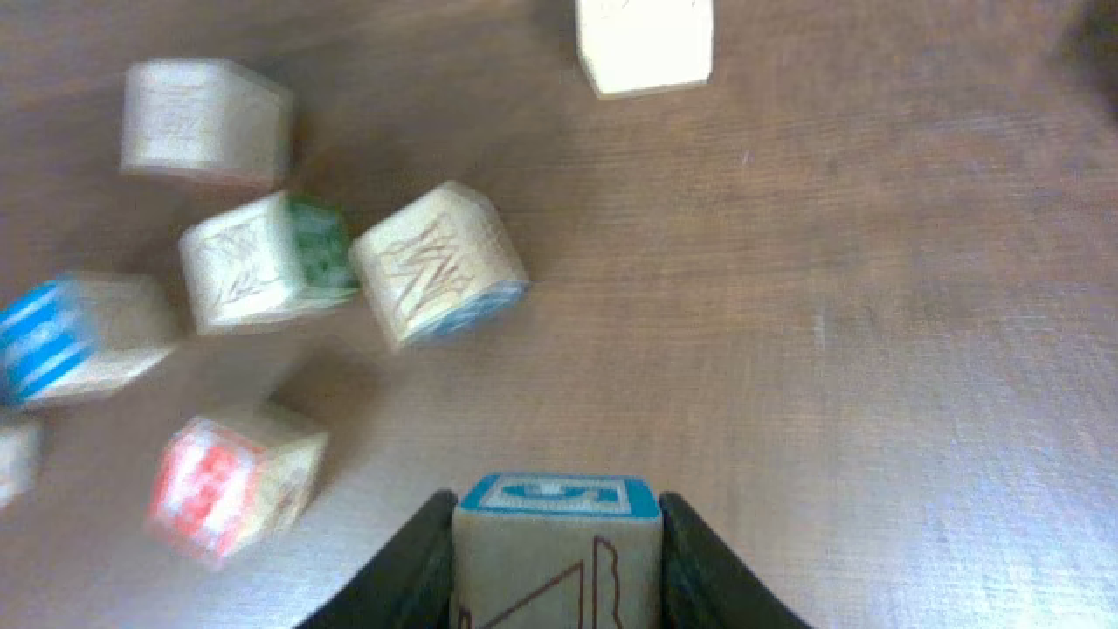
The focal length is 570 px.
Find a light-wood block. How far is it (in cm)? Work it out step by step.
Location: (241, 456)
Edge pixels: (168, 447), (299, 512)
Apparent span = √((299 - 168)² + (512 - 447)²) = 146 px
Actual span ≈ 4.5 cm
Depth = focal length · actual span / apparent span = 570 · 4.5 / 146 = 17.6 cm
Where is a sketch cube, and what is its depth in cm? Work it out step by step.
Location: (647, 37)
Edge pixels: (580, 48), (711, 48)
Apparent span = 711 - 580 = 131 px
Actual span ≈ 3.2 cm
Depth = focal length · actual span / apparent span = 570 · 3.2 / 131 = 13.9 cm
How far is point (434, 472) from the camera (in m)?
0.181
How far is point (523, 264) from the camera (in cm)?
17.3
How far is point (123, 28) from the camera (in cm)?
21.0
